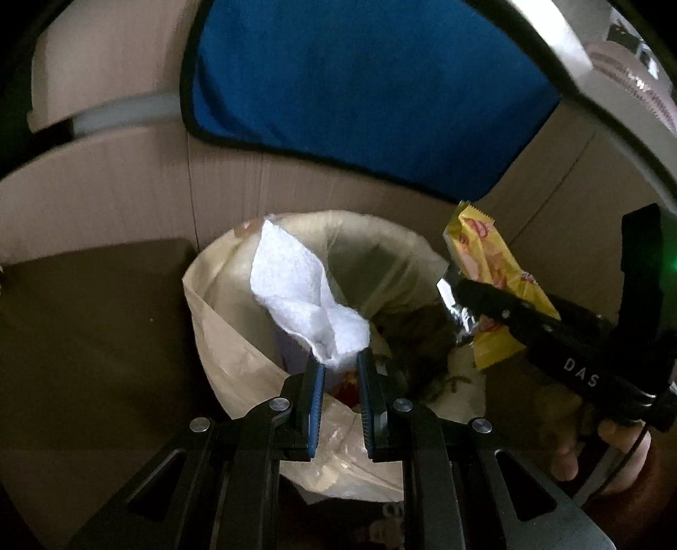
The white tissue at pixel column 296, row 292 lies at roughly 11.6 cm from the camera.
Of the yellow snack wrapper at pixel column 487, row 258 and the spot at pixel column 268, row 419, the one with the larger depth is the yellow snack wrapper at pixel column 487, row 258.
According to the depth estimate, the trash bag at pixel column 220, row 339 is 11.8 cm from the camera.
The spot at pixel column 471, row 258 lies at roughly 16.2 cm from the camera.
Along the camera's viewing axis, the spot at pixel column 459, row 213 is 16.4 cm out.
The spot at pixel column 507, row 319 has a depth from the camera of 12.4 cm.
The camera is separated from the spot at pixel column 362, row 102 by 16.2 cm.
